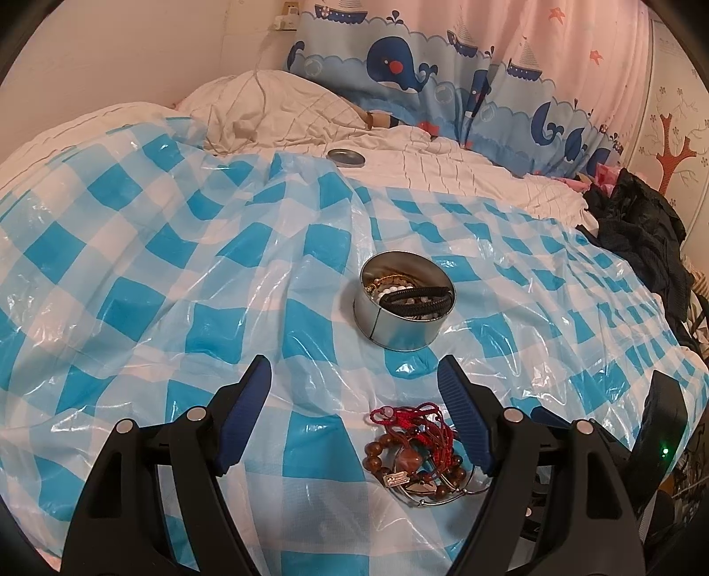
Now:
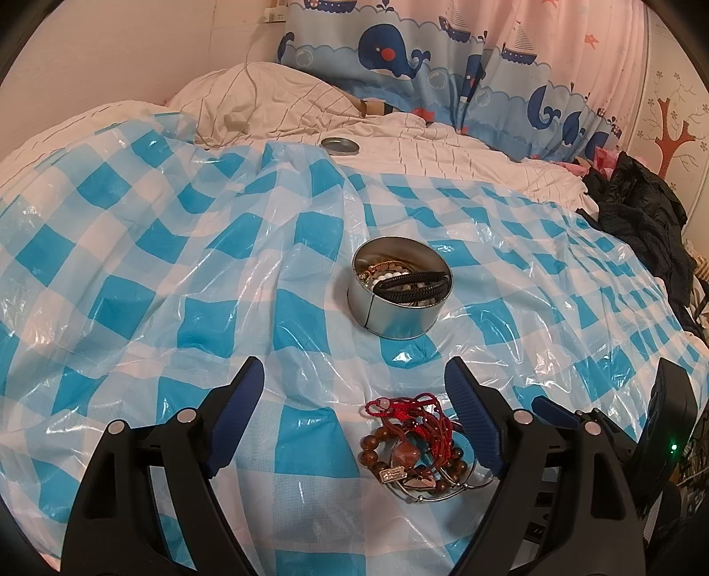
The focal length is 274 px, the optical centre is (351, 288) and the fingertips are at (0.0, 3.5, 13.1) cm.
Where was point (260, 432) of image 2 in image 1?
[270, 438]
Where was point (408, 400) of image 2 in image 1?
[411, 409]
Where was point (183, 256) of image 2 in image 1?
[193, 262]
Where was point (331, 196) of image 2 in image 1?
[339, 210]
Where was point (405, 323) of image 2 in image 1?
[409, 335]
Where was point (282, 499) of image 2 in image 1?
[290, 501]
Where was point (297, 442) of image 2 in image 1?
[306, 447]
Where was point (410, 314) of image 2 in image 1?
[413, 327]
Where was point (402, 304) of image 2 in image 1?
[406, 317]
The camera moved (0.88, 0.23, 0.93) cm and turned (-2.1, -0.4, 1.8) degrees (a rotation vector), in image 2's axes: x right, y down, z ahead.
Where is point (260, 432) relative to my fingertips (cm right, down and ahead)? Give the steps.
In image 1: (270, 438)
Lens distortion: too large to triangulate
Depth by eye ≈ 15.7 cm
Right of the camera ≈ -6.1 cm
Down from the camera ≈ 9.6 cm
Offset = (right, down, depth) - fingertips = (-6.1, 9.6, 15.7) - (0.0, 3.5, 13.1) = (-6.1, 6.1, 2.6) cm
Would the fingertips close on that exact spot? no
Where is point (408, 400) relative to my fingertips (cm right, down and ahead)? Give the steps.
In image 1: (411, 409)
Lens distortion: small
With the camera's turn undone = (411, 409) rotated by (2.1, 0.4, -1.8) degrees = (416, 395)
Shift in x = 416 - 408 = 8 px, too small to triangulate
Depth by eye ≈ 19.6 cm
Right of the camera ≈ 4.4 cm
Down from the camera ≈ 8.6 cm
Offset = (right, down, depth) - fingertips = (4.4, 8.6, 19.6) - (0.0, 3.5, 13.1) = (4.4, 5.1, 6.5) cm
Would the fingertips close on that exact spot? no
